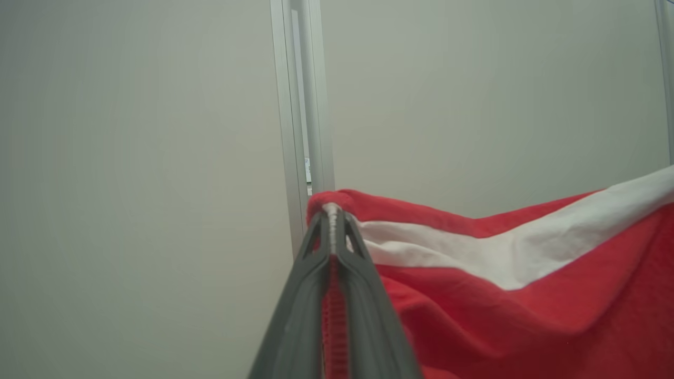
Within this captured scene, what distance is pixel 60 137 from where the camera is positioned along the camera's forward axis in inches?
10.86

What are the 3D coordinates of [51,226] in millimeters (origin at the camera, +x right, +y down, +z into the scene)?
(-326, 28, 277)

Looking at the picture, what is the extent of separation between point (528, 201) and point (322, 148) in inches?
18.08

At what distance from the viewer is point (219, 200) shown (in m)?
0.346

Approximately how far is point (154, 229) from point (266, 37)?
294 millimetres

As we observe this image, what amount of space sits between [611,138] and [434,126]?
50.6 cm

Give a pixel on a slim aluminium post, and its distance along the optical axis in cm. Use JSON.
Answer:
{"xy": [302, 106], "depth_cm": 37.6}

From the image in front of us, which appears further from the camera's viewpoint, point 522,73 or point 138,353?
point 522,73

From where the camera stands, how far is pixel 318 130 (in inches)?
15.40

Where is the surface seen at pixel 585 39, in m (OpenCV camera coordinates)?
(0.559, -0.368, 0.546)

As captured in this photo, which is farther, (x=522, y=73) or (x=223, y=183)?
(x=522, y=73)

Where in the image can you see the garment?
(527,316)

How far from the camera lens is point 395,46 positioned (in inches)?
16.51

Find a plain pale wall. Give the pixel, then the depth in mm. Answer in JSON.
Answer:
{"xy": [131, 158], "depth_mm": 305}

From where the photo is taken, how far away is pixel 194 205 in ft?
1.098

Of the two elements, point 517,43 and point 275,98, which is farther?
point 517,43

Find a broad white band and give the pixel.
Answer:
[500,253]

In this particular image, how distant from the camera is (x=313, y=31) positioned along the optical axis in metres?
0.375

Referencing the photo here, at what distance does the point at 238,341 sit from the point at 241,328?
18 millimetres

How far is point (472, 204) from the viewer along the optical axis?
0.495 m

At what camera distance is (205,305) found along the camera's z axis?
0.338 m
